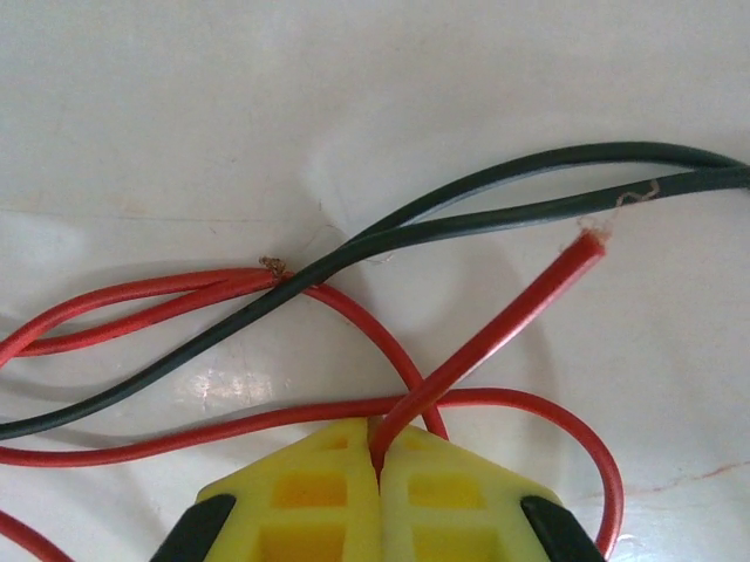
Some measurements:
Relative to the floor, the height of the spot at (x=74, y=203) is 0 millimeters.
